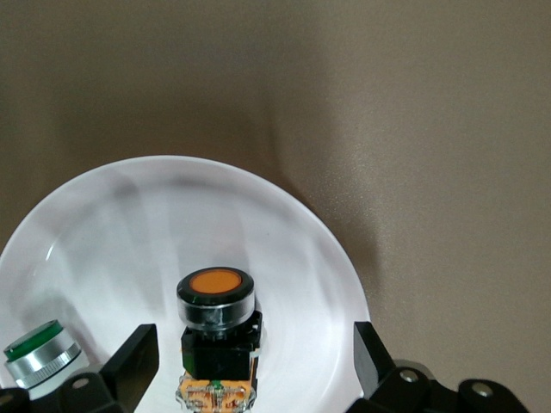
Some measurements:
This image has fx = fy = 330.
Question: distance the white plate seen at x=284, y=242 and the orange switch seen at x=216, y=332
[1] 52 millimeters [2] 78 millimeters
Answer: [1] 52 millimeters

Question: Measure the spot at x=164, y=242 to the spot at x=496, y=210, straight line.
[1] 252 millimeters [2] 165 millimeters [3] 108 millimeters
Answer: [2] 165 millimeters

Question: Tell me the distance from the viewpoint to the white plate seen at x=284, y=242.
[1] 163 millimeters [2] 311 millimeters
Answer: [1] 163 millimeters

